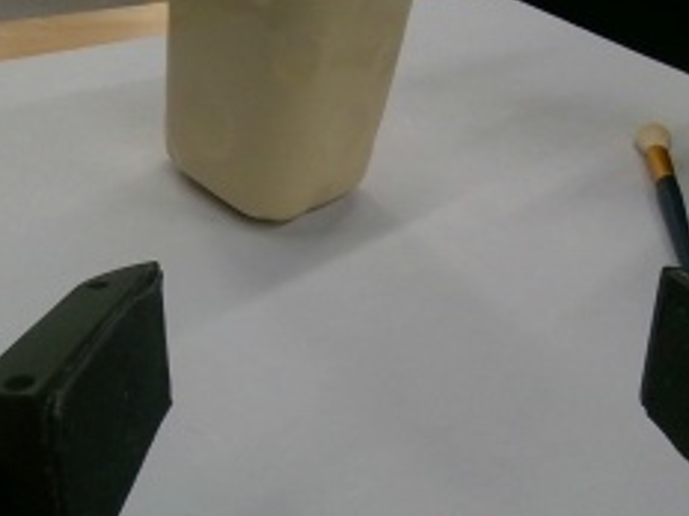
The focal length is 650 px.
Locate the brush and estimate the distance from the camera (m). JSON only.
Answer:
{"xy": [672, 191], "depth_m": 0.404}

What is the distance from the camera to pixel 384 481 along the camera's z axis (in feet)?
0.69

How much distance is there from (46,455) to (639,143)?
479 mm

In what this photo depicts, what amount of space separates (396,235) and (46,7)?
229.1cm

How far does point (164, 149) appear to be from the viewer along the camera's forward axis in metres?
0.34

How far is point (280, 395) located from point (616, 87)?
455 millimetres

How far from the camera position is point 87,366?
0.07 metres

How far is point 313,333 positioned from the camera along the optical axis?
257mm

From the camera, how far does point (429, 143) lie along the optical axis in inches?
16.08

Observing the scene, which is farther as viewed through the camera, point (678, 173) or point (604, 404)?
point (678, 173)

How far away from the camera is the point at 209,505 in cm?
19.0

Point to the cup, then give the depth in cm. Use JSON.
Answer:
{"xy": [286, 75], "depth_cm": 25.5}

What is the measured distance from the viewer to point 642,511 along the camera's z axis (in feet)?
0.72

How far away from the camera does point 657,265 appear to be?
353 mm

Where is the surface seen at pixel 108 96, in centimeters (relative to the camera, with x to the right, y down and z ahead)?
(-13.6, -9.3, 37.6)

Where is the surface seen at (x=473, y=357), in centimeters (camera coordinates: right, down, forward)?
(5.3, 4.1, 26.6)

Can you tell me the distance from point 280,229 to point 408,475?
0.14 m

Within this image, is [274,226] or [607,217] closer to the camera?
[274,226]

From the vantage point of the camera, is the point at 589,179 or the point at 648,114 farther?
the point at 648,114
